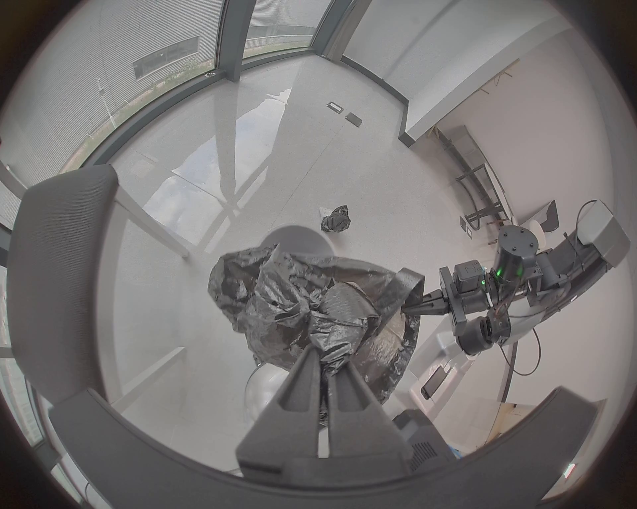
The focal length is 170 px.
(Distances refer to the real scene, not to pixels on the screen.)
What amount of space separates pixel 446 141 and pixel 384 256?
8.020 feet

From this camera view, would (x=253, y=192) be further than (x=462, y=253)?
No

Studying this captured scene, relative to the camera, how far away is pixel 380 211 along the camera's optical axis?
35.91 inches

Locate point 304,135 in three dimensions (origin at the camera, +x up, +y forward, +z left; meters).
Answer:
(0.677, 0.837, 0.084)

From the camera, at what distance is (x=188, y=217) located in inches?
20.90

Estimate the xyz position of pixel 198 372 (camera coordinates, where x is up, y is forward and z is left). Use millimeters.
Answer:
(-392, 426, 400)

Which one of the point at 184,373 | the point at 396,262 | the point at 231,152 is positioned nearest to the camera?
the point at 184,373

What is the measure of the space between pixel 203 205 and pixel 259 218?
0.228 meters

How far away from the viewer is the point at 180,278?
480mm

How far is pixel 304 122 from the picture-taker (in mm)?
864

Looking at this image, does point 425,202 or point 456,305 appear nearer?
point 456,305

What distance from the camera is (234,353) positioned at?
1.621 ft

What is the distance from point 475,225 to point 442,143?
51.67 inches

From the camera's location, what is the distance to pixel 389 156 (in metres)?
1.117

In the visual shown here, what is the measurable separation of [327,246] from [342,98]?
1.455 m

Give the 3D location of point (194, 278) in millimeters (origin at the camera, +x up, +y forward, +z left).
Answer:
(-77, 500, 421)

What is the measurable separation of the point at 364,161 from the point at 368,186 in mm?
203

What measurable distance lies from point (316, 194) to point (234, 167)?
389 millimetres

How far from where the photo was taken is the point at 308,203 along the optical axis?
2.434 feet

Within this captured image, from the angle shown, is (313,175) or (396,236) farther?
(396,236)

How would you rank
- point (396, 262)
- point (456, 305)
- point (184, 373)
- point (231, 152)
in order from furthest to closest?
point (396, 262)
point (231, 152)
point (184, 373)
point (456, 305)

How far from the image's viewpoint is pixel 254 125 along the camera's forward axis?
73.0 cm

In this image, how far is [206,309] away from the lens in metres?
0.494
